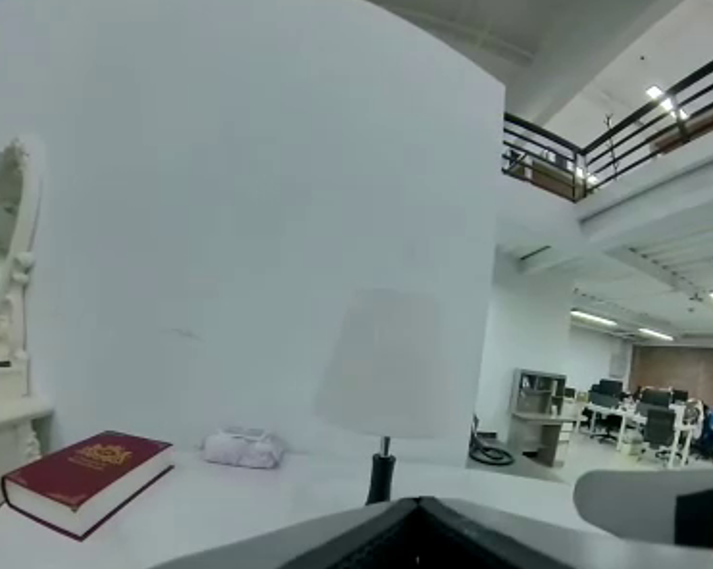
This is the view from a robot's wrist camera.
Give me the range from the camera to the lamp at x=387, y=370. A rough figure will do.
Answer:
13 in.
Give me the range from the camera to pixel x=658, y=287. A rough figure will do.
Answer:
106 in.
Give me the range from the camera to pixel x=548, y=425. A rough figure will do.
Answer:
113 in.
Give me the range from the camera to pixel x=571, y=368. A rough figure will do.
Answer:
146 in.
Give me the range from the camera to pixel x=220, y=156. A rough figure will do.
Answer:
31 in.
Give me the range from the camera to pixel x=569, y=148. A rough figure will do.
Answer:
111 in.
